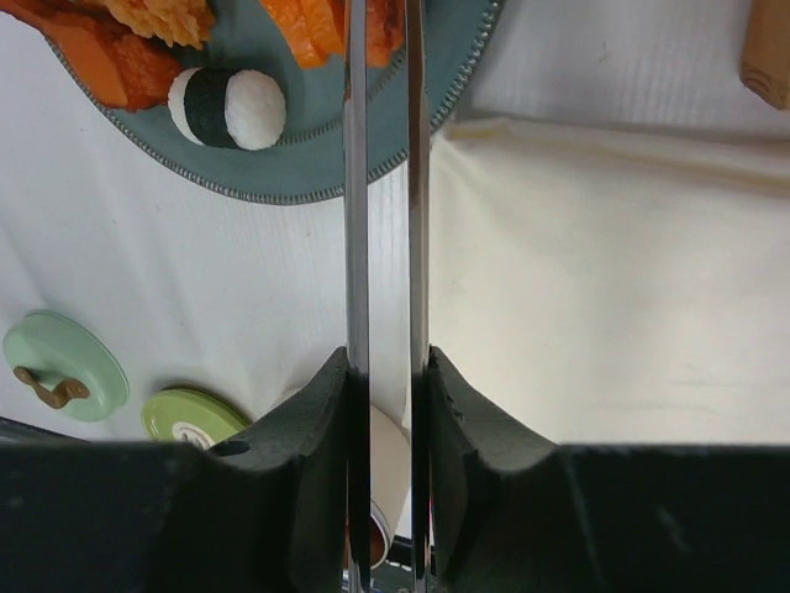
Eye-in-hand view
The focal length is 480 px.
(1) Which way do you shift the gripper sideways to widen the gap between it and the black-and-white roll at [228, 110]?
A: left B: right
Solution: B
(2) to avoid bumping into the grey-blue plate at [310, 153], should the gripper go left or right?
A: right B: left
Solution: A
